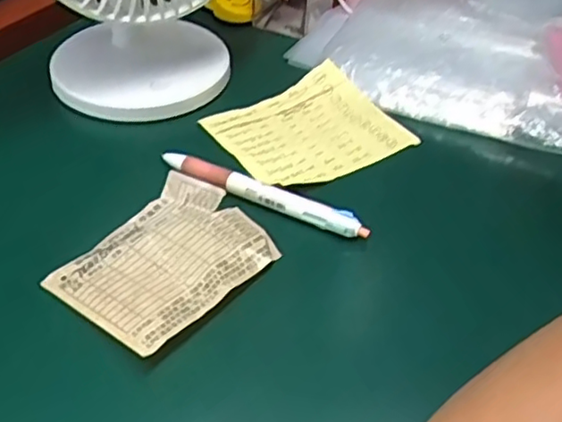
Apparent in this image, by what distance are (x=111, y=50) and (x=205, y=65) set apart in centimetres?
7.7

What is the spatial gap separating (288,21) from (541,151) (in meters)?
0.262

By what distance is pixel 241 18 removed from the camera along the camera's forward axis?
1.996 feet

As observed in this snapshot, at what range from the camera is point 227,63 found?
0.530m

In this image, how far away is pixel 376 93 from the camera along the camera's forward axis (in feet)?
1.688

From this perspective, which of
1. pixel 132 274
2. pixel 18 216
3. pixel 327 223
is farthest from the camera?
pixel 18 216

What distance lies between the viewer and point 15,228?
469 mm

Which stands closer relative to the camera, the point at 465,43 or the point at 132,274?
the point at 132,274

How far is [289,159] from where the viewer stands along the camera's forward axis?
18.09 inches

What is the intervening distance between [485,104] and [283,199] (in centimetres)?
18.8

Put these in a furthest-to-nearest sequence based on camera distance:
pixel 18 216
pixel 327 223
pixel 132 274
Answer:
pixel 18 216 > pixel 327 223 > pixel 132 274

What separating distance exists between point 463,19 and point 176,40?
0.244m

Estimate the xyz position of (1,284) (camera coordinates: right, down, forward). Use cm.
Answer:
(-19.9, 5.3, 46.7)

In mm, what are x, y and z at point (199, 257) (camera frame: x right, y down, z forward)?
(-45, 26, 365)

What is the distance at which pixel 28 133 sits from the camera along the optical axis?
47.6cm

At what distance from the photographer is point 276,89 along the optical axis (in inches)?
20.45

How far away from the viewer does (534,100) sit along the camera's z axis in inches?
19.49

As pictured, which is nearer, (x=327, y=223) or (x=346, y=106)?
(x=327, y=223)

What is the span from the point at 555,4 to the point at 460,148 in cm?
33.3

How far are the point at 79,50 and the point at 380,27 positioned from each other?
0.248m

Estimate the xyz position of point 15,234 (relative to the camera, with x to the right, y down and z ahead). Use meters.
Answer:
(-0.190, 0.017, 0.469)

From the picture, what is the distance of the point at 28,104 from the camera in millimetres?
488
